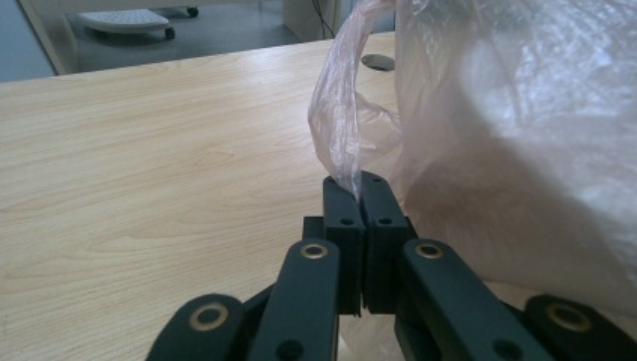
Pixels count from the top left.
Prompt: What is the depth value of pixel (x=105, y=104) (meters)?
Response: Approximately 0.304 meters

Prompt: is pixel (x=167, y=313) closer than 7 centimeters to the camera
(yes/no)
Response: No

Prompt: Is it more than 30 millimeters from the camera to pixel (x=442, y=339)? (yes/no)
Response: Yes

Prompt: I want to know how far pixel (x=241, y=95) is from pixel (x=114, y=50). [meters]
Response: Approximately 1.617 meters

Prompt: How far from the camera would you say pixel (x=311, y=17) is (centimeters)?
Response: Approximately 167.4 centimeters

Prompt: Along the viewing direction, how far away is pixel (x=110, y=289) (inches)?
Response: Approximately 7.2 inches

